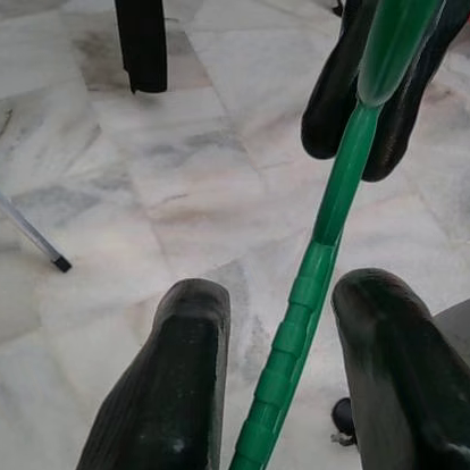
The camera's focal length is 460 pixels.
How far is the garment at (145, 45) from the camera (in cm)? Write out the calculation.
Real size: about 9.4 cm
Opposite edges: (121, 48), (165, 43)
Size in the image = sqrt((165 - 121)^2 + (48 - 43)^2) = 44 px
Distance = focal length * real size / size in the image = 460 * 9.4 / 44 = 98.3 cm
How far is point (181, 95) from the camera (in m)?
1.154
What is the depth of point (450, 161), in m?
1.097
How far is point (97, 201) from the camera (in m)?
1.006
